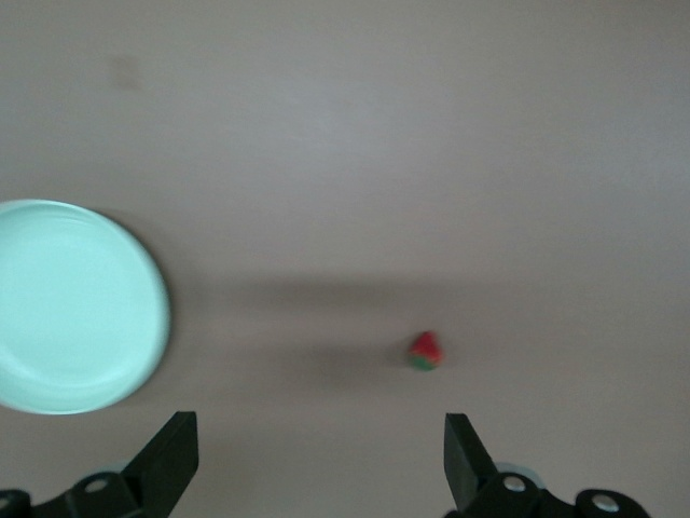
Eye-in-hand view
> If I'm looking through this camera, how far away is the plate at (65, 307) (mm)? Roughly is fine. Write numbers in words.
three hundred ninety-six millimetres
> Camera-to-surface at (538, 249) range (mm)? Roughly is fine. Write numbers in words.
four hundred sixteen millimetres
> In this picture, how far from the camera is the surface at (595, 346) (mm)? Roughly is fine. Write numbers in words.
four hundred thirty-four millimetres
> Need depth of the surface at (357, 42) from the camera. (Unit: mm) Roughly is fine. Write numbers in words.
three hundred seventy-eight millimetres
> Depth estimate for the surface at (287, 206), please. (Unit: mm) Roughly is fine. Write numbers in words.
three hundred ninety-eight millimetres
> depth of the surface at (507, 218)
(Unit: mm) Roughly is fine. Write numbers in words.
four hundred nine millimetres
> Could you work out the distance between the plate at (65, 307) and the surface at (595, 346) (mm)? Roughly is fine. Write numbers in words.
five hundred thirty-three millimetres
